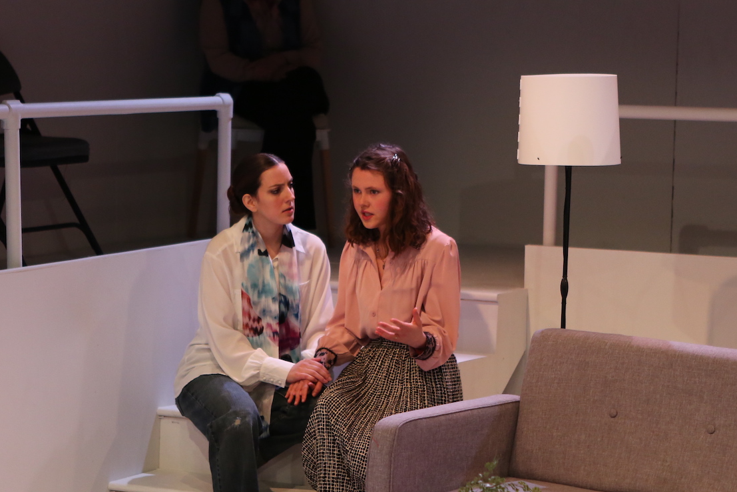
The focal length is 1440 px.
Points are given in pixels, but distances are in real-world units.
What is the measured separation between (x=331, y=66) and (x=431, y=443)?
151 inches

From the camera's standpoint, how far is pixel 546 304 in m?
5.13

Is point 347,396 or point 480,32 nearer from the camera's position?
point 347,396

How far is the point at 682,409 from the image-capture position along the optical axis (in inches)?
151

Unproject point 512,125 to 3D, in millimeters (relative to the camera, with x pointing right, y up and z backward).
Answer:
(695, 580, -7016)

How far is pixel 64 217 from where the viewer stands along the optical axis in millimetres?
6300

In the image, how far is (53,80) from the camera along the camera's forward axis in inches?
246

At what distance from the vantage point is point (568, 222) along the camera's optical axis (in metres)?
4.65

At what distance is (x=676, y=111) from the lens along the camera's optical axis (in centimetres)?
497

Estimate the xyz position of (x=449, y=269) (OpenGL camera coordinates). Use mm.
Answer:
(240, -68, -4267)

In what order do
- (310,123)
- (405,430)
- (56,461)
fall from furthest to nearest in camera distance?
(310,123)
(56,461)
(405,430)

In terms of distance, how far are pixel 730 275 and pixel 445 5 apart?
8.75 ft

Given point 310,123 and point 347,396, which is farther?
point 310,123

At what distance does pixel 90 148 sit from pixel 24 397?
2.21 m

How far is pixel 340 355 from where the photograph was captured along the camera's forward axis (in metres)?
4.41

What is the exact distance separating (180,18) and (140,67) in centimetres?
41

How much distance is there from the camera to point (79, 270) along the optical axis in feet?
14.9

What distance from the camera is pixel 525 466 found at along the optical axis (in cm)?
407

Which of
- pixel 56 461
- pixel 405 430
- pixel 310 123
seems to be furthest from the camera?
pixel 310 123

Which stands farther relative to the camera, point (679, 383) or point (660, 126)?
point (660, 126)

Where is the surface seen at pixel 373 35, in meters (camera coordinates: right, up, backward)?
(0.02, 1.04, -7.23)

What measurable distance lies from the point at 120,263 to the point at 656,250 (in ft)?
9.82

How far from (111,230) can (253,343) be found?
2.23 m
